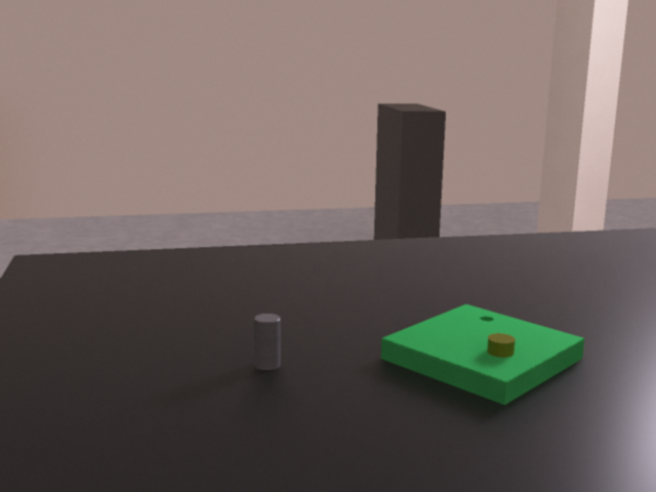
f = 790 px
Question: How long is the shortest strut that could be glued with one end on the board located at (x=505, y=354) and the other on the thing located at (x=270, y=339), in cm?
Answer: 7.1

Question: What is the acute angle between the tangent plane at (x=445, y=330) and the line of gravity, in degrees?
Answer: 90

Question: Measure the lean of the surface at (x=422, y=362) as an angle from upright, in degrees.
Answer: 0

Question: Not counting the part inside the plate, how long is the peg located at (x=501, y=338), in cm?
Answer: 1.0

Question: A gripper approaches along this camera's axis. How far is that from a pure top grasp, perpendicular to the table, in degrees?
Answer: 75

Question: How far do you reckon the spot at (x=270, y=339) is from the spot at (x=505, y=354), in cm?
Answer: 15.6

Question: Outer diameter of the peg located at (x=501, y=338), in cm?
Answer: 1.8

